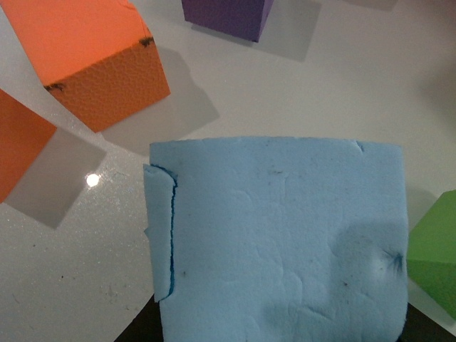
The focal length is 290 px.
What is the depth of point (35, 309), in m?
0.171
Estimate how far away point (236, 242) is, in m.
0.062
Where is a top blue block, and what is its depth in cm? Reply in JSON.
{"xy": [285, 235], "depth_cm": 6.2}
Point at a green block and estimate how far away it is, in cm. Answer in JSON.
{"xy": [437, 249], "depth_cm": 14.9}
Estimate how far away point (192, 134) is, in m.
0.200
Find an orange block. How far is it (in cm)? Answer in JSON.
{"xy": [100, 63], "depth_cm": 14.1}
